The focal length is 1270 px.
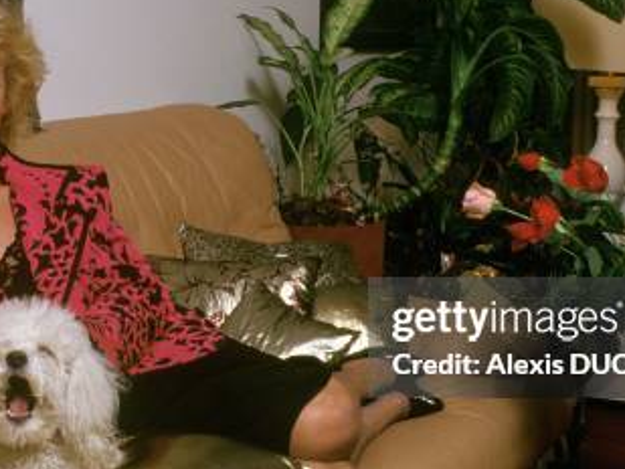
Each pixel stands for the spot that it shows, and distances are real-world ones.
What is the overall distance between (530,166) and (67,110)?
3.94 ft

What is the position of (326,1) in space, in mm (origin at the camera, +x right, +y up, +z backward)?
(44, 732, -3984)

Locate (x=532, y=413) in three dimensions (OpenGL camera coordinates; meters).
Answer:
(0.46, -0.38, -2.72)

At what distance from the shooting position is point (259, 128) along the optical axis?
12.0 feet

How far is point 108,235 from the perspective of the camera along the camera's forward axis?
85.6 inches

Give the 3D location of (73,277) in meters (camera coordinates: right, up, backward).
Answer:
(-0.40, -0.07, -2.10)

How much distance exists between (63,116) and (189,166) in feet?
1.00

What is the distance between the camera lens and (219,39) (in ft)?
11.2

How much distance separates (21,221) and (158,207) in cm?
69

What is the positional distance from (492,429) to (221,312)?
0.58 meters

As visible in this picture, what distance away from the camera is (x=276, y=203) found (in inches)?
126

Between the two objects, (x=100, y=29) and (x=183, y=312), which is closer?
(x=183, y=312)

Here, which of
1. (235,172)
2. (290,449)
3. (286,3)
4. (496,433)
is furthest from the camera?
(286,3)

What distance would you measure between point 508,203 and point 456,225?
6.9 inches

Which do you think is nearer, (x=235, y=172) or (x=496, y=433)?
(x=496, y=433)

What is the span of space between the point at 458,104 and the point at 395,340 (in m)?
0.86

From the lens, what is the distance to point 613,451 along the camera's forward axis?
12.0 feet

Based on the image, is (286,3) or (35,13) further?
(286,3)

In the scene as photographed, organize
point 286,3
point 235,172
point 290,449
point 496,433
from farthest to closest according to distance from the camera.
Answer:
point 286,3 > point 235,172 > point 496,433 > point 290,449

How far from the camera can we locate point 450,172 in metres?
3.78

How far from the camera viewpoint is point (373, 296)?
277cm

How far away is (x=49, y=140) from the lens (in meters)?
2.50

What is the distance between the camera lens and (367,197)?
12.1 feet
